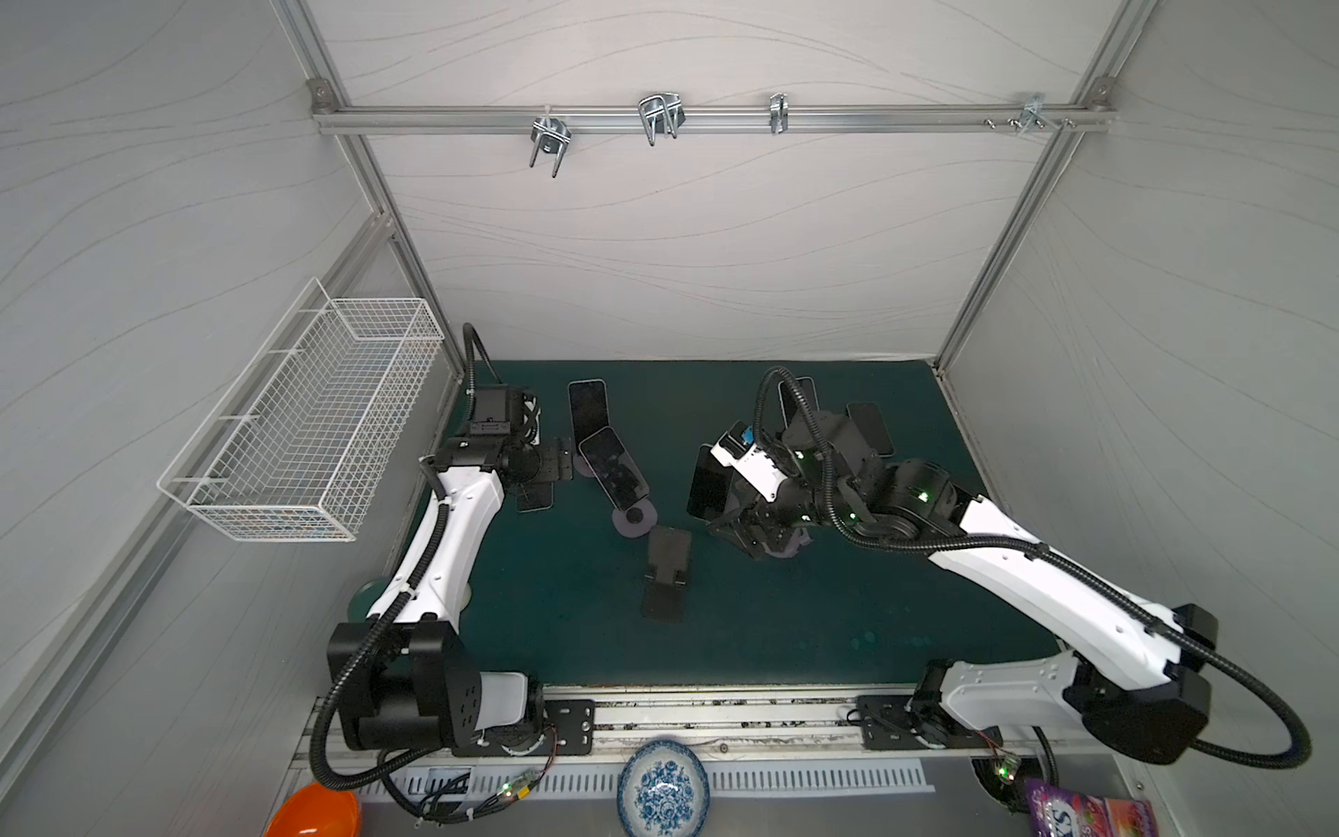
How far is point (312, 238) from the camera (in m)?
0.805
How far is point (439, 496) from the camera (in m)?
0.525
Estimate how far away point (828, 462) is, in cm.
48.2
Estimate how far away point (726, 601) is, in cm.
88.0
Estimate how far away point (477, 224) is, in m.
0.986
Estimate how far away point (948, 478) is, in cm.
47.6
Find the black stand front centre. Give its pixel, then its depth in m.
(667, 604), 0.871 m
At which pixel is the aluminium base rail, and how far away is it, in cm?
(959, 720), 62.9 cm
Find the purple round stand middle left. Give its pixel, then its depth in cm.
(639, 519), 97.5 cm
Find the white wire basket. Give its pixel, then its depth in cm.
(296, 447), 69.2 cm
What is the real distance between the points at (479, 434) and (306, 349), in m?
0.316
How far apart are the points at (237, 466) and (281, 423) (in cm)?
8.5
